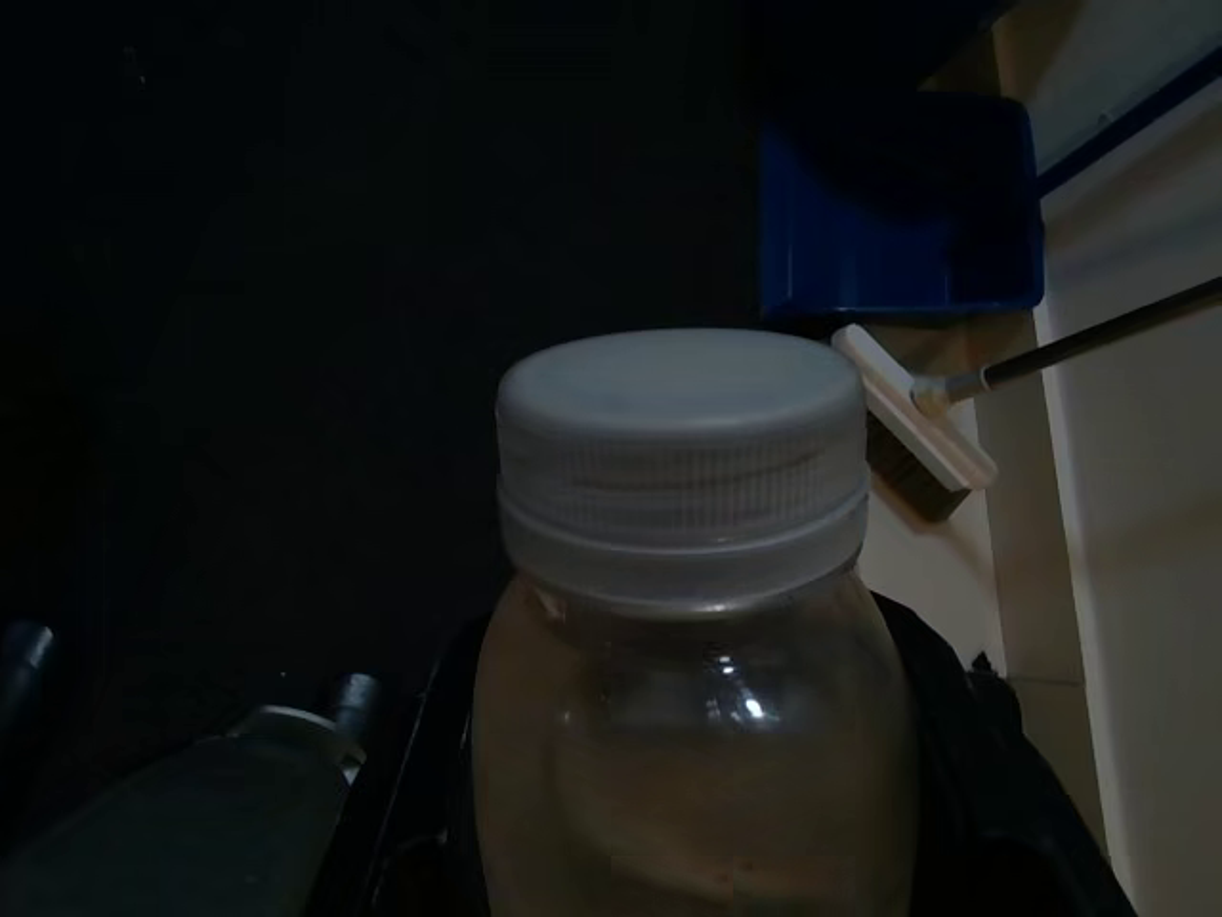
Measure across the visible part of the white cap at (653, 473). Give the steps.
Physical span: about 3.4 cm
Edges: (498, 478), (867, 468)
Span in the image = sqrt((867 - 498)^2 + (478 - 468)^2) = 369 px
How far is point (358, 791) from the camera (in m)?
0.070
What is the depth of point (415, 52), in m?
0.406
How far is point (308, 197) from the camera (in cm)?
37.5
